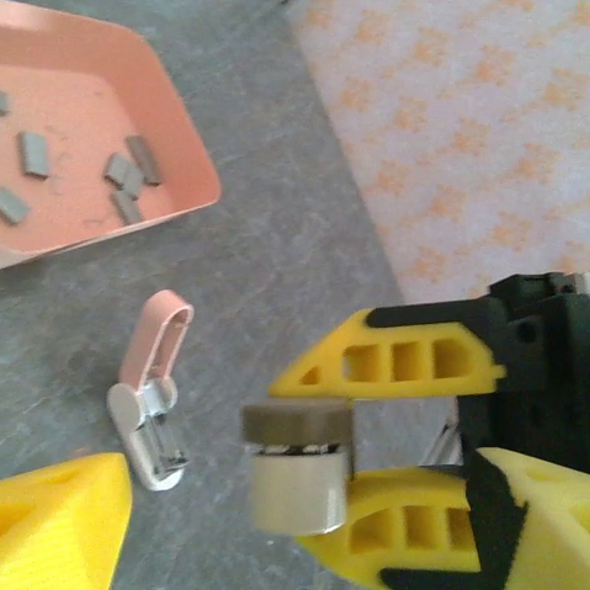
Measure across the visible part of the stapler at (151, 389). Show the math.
Physical span ≈ 3.6 cm
Endpoints: (110, 388), (177, 391)
Span in pixels = √((177 - 110)² + (391 - 388)²) = 67 px
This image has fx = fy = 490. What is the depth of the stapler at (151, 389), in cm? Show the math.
Depth = focal length · physical span / span in pixels = 490 · 3.6 / 67 = 26.3 cm
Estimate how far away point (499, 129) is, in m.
0.650
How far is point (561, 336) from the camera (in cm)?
13.2
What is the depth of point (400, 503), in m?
0.126
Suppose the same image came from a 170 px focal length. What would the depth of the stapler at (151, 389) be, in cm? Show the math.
Depth = focal length · physical span / span in pixels = 170 · 3.6 / 67 = 9.1 cm
